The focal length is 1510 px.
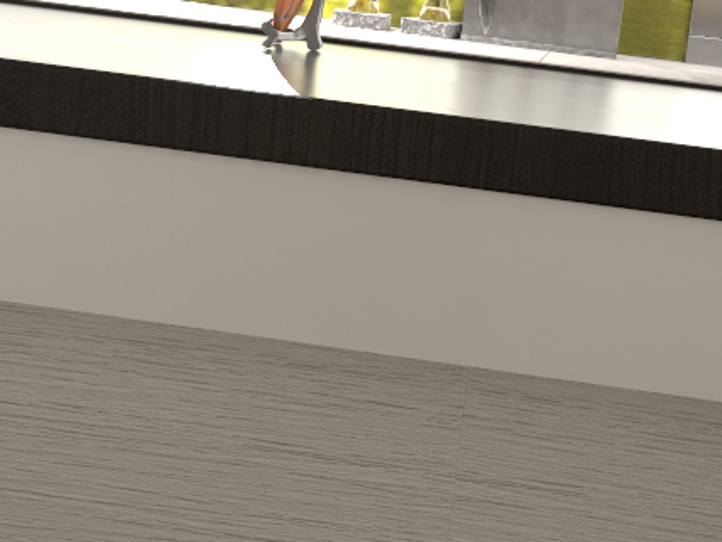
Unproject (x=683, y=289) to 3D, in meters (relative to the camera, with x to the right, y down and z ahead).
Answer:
(0.25, 0.01, 1.16)

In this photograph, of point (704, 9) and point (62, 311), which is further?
point (704, 9)

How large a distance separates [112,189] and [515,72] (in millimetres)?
614

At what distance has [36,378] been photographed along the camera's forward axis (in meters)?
1.49

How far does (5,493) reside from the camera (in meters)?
1.52

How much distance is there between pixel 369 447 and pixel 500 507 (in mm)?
135

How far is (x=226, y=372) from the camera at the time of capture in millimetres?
1455

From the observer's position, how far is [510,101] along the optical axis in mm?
1365

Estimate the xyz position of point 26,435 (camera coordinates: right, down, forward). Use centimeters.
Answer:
(-32, 16, 150)

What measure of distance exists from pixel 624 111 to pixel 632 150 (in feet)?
0.85

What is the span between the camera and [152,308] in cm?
124

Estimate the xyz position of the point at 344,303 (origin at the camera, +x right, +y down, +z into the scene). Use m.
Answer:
(-0.01, 0.02, 1.21)

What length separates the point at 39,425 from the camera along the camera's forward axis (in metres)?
1.50

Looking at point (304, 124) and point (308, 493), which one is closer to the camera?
point (304, 124)

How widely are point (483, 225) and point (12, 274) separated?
0.38m

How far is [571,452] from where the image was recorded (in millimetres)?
1412

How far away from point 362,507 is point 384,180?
1.32 feet

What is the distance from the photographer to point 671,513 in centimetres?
141

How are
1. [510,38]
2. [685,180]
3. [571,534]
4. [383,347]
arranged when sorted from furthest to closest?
[510,38] > [571,534] > [383,347] > [685,180]

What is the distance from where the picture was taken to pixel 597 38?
2756mm

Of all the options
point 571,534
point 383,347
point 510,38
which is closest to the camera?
point 383,347

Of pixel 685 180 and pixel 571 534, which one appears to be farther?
pixel 571 534

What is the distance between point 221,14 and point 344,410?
1.48 metres
